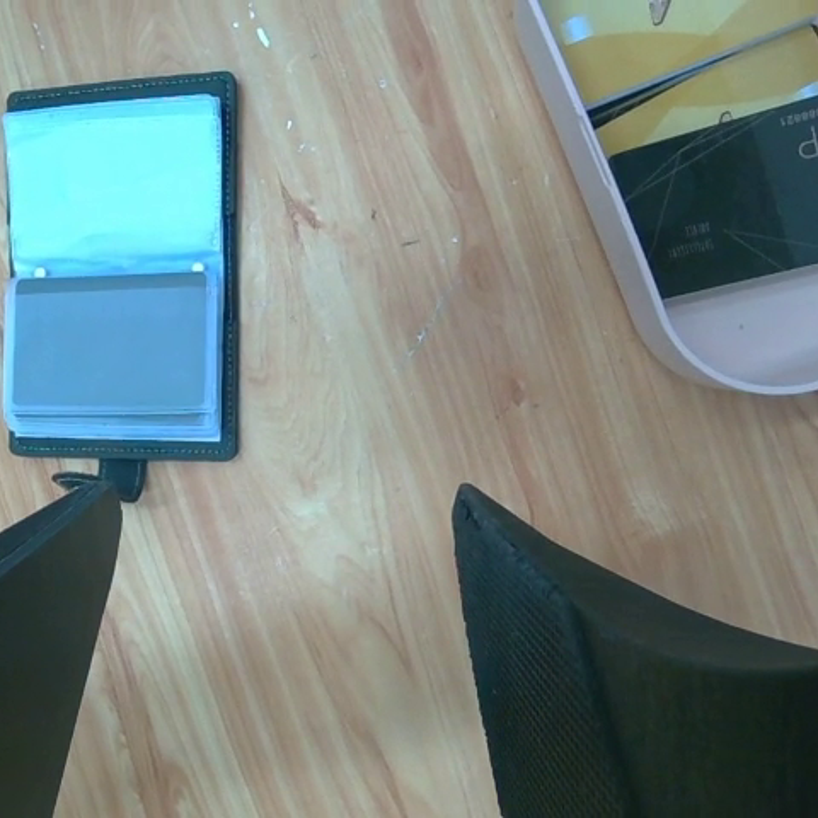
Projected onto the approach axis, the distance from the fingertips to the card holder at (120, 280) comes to 15.2 cm.
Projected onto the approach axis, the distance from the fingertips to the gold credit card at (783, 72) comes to 17.0 cm.
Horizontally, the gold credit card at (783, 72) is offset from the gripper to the right.
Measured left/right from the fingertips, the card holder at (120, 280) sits 7.2 cm left.
